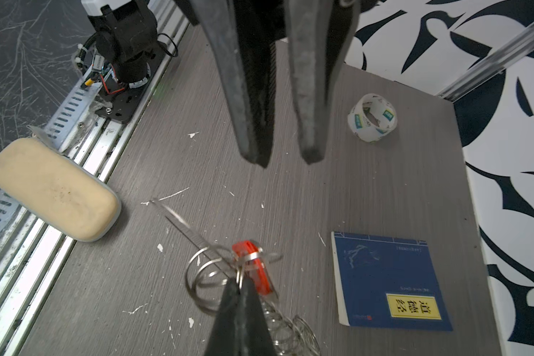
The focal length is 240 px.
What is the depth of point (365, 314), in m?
0.366
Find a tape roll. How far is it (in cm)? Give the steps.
Pixel: (374, 106)
Endpoints: (357, 136), (388, 101)
Span in the image = √((388 - 357)² + (136 - 101)²) = 47 px
True span ≈ 10.2 cm
Depth = focal length · true span / span in the image = 240 · 10.2 / 47 = 52.1 cm
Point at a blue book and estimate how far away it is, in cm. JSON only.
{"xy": [385, 280], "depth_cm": 40.0}
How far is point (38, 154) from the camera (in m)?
0.342
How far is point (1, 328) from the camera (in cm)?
29.8
